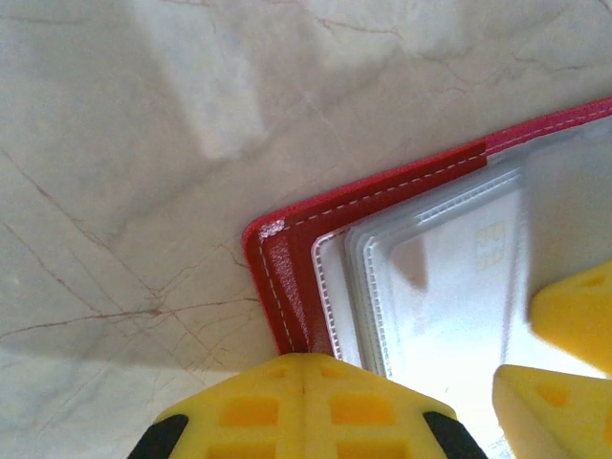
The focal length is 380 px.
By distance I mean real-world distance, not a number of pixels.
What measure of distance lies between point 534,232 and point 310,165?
0.06 m

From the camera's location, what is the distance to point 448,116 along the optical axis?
0.267ft

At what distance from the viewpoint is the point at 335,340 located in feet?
0.29

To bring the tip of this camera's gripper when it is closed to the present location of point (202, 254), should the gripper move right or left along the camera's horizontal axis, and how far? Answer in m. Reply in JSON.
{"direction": "left", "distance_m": 0.020}

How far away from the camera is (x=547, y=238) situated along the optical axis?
99 mm

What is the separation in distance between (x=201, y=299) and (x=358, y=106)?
0.165ft

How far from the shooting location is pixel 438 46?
7.4 cm

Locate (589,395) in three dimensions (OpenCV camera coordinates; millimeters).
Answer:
(52, 30, 68)

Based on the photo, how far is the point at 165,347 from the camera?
80mm

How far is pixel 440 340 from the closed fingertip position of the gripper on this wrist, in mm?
36

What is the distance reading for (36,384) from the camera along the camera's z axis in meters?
0.07

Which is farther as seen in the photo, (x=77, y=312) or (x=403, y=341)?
(x=403, y=341)

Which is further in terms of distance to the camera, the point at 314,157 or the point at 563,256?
the point at 563,256

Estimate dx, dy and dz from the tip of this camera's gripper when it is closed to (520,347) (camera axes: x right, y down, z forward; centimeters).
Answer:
(6.6, 0.0, 2.0)

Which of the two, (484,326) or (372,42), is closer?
(372,42)

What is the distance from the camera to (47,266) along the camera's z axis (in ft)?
0.21

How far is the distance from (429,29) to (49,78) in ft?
0.22

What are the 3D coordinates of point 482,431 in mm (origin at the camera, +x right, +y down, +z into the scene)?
(61, 67, 125)

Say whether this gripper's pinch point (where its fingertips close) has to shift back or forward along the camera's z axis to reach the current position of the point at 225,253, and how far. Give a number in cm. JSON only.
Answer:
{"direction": "back", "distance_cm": 1.7}

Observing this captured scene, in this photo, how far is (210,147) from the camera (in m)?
0.07

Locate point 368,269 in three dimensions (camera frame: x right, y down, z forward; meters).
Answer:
(0.014, 0.008, 0.079)

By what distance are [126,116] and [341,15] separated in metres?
0.04

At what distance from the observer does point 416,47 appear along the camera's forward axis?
7.3 cm

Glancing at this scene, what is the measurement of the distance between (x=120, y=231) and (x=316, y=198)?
0.124ft

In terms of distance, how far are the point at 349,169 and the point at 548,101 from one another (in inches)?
2.13
